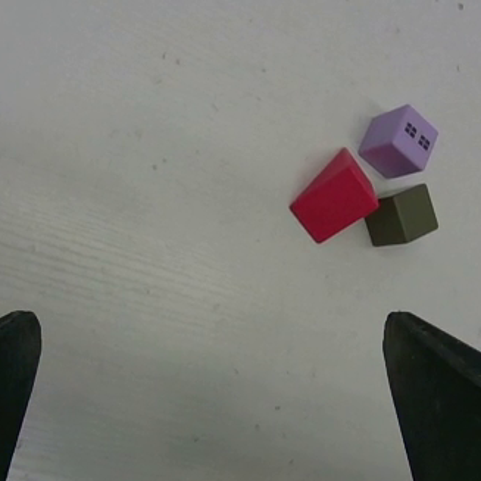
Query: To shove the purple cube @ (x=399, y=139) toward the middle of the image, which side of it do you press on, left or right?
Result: right
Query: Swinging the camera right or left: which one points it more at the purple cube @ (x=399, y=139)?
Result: right
